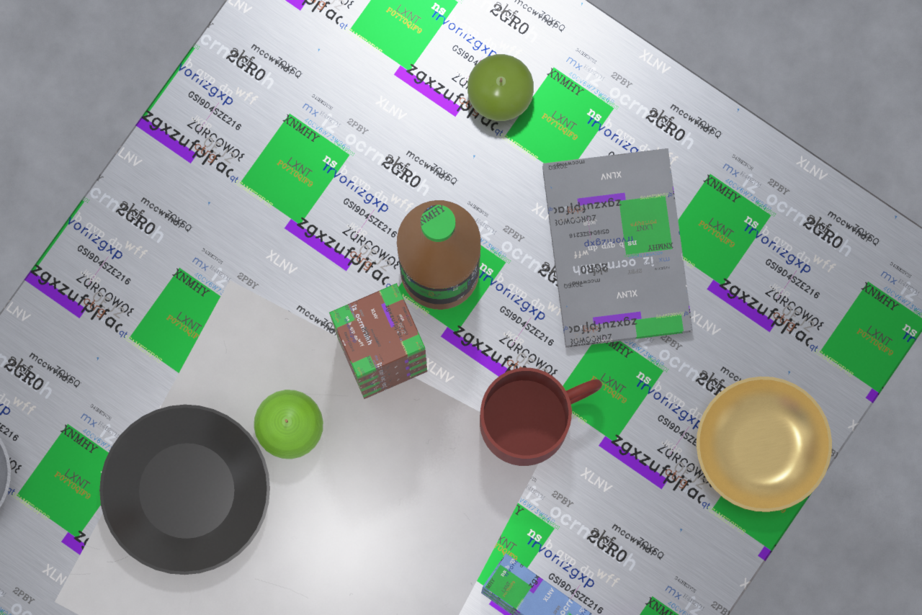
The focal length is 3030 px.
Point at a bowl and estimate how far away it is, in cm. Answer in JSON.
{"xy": [763, 443], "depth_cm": 288.8}
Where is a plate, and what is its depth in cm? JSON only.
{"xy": [184, 489], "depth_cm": 288.1}
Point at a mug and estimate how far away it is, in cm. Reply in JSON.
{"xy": [529, 415], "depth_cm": 289.1}
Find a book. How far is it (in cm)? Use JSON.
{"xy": [616, 248], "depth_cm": 289.9}
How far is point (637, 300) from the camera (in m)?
2.893
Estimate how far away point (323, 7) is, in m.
2.945
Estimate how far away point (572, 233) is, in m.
2.901
